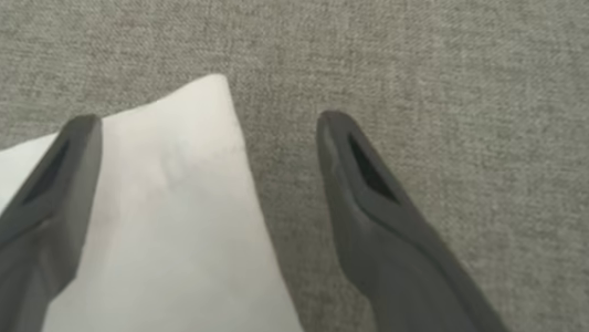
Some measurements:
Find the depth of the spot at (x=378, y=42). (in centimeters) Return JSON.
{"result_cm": 14}
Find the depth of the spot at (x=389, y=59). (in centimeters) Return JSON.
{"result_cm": 13}
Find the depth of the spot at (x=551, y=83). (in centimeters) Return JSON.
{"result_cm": 14}
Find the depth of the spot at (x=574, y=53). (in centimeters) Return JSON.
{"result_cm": 15}
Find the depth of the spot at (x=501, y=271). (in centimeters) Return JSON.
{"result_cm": 12}
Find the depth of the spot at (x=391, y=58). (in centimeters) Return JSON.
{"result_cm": 14}
